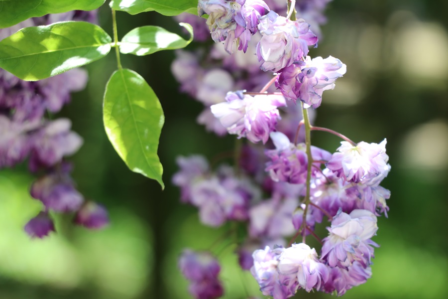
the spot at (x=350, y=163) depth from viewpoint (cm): 27.0
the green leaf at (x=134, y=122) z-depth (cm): 27.7
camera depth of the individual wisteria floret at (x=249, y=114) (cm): 29.0
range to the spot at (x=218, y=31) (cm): 26.0
